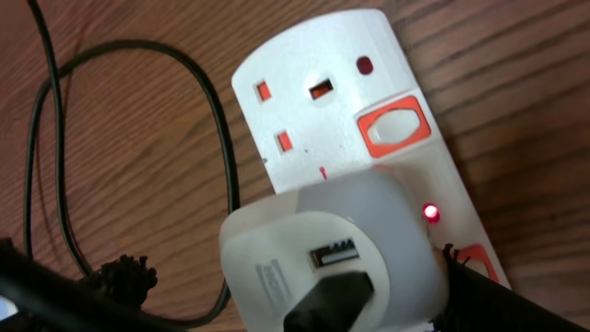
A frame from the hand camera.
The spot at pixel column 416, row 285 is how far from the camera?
Approximately 7.3 centimeters.
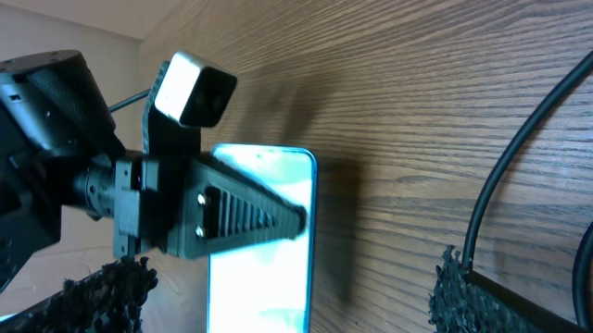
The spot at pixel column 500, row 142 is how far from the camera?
Approximately 15.1 centimeters.
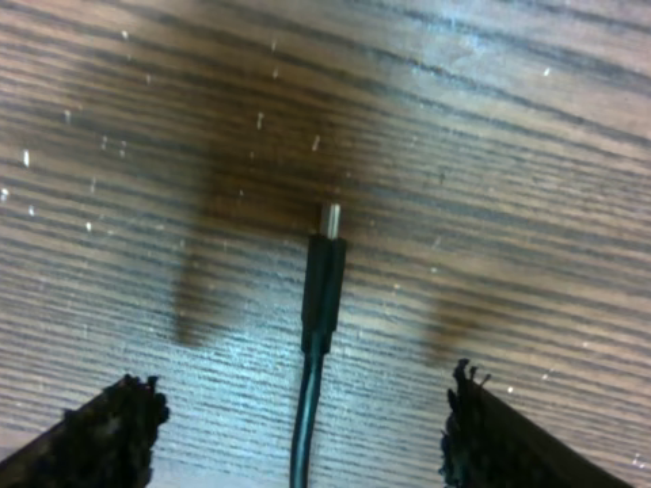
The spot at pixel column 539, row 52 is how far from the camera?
Approximately 9.0 centimeters.
